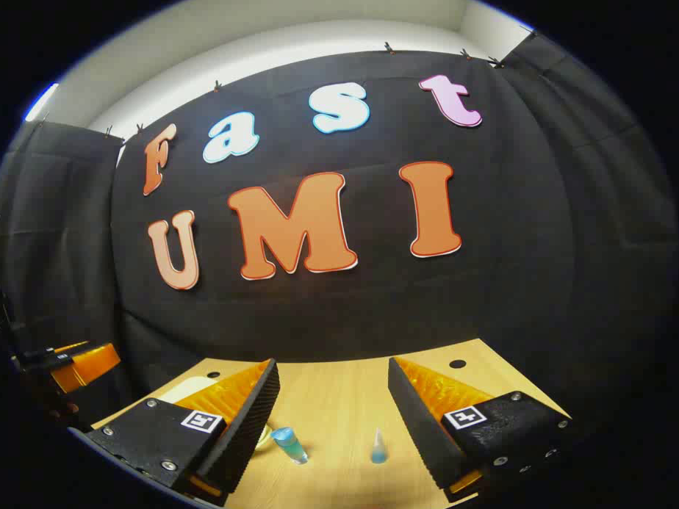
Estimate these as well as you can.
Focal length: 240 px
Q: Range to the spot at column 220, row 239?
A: Roughly 67 cm.
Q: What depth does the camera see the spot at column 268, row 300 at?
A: Roughly 69 cm.
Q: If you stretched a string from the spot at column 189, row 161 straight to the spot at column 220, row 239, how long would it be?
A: Roughly 36 cm.
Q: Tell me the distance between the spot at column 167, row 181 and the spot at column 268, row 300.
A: Roughly 64 cm.
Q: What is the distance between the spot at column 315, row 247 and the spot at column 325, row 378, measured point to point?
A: Roughly 45 cm.
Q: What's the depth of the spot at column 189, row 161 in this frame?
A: Roughly 65 cm.
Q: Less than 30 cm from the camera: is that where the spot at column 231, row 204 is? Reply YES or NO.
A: NO.
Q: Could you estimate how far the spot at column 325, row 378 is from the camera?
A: Roughly 62 cm.
